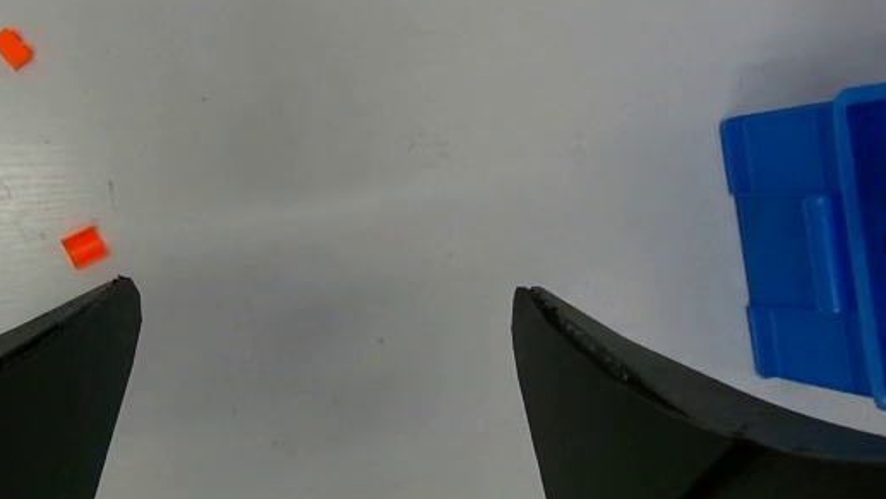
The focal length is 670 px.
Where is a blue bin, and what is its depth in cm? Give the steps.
Location: (811, 170)
Edges: (810, 105), (810, 383)
Apparent size = 383 - 105 = 278 px
Physical size ≈ 18.4 cm
Distance = focal length * physical size / apparent size = 670 * 18.4 / 278 = 44.3 cm
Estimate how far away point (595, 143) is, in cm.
43.1
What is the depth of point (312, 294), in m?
0.358
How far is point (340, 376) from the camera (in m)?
0.363
